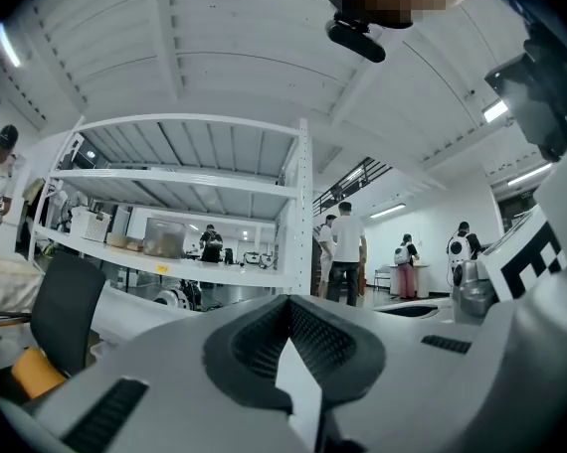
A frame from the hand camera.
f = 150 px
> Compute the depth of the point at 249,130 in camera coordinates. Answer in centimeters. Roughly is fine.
81 centimeters
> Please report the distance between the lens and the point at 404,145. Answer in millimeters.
1782 millimeters
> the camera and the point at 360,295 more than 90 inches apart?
Yes
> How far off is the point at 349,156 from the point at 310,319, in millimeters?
4343 millimeters
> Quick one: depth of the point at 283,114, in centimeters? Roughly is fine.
145 centimeters
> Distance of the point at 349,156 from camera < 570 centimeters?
Yes
